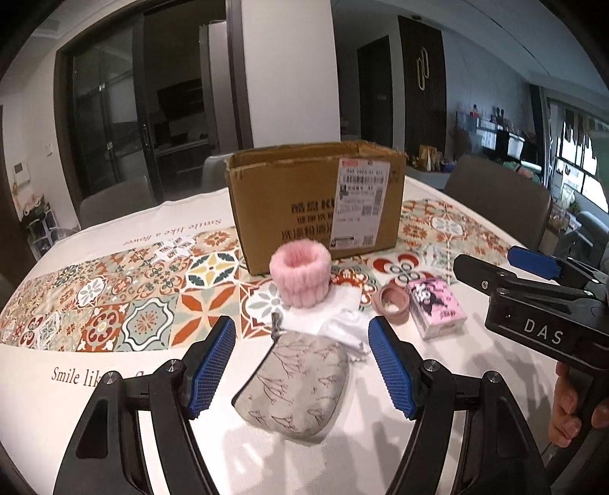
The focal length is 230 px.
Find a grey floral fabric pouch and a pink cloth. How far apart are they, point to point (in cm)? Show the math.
Grey floral fabric pouch: at (292, 394), depth ≈ 16.1 cm
Pink cloth: at (301, 279), depth ≈ 23.6 cm
Gap across the image ≈ 8.5 cm
Depth gap = 23.6 − 16.1 = 7.5 cm
Distance = √(gap across the image² + depth gap²) = √(8.5² + 7.5²) = 11.3 cm
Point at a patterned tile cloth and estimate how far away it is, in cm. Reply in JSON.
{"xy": [163, 294], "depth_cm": 29.7}
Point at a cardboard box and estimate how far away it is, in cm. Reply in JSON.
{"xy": [286, 196], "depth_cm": 26.2}
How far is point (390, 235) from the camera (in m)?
0.34
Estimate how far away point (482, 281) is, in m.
0.10
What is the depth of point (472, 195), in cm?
50.3
